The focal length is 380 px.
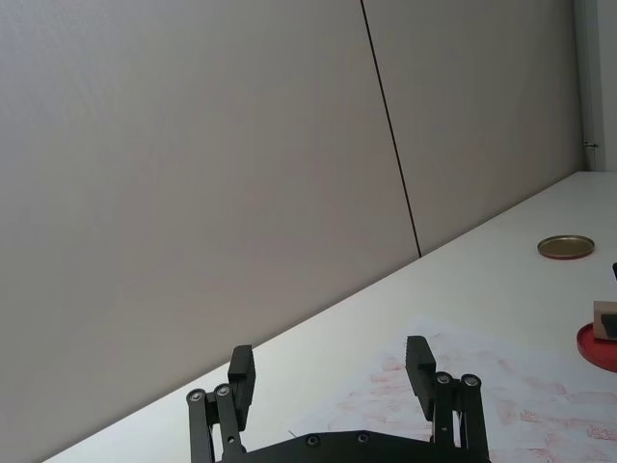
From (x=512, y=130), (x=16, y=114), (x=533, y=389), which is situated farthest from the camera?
(x=512, y=130)

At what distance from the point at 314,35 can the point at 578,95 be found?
23.12 inches

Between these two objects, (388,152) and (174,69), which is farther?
(388,152)

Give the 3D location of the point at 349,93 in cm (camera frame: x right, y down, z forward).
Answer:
(5.8, -19.4, 52.4)

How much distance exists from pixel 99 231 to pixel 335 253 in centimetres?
30.6

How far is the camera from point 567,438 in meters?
0.252

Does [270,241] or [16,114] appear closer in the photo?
[16,114]

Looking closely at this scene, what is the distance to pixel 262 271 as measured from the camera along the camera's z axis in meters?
0.504

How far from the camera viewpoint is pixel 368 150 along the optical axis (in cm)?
55.7

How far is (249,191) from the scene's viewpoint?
47.7cm

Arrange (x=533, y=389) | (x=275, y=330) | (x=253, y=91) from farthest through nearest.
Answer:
(x=275, y=330) > (x=253, y=91) > (x=533, y=389)

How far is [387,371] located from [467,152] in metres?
0.454

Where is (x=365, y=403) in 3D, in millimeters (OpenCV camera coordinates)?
(49, 142, 315)

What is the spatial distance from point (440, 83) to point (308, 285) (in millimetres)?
379

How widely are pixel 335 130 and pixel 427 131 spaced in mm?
169

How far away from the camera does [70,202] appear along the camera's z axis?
1.262 ft

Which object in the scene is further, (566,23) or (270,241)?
(566,23)

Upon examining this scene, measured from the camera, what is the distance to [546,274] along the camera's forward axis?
0.415 m

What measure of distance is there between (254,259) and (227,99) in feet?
0.656

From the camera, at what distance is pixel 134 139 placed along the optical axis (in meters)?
0.404

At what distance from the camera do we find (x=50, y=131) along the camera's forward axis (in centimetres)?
36.8

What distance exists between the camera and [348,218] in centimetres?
55.9

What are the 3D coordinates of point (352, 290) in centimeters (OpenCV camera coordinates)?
(6.7, 8.6, 57.1)
